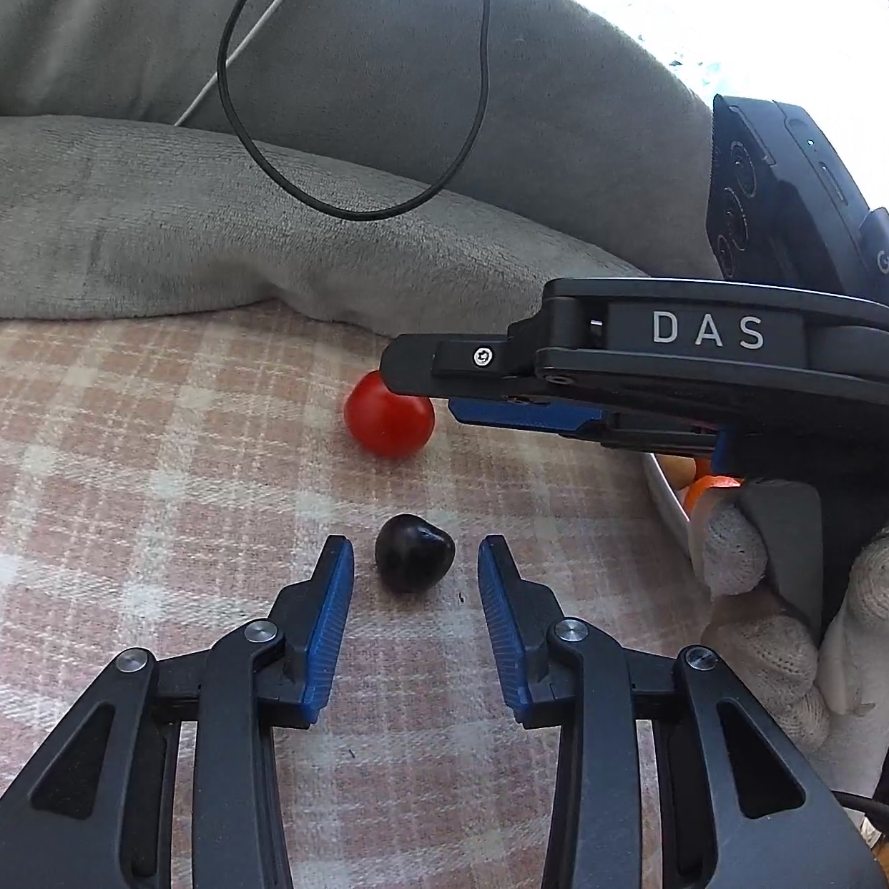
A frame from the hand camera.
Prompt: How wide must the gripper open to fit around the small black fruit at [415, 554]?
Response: Best guess: 2.3 cm.

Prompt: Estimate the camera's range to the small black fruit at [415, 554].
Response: The depth is 12.6 cm.

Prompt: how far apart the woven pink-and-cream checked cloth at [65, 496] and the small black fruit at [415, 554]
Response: Approximately 11.2 cm.

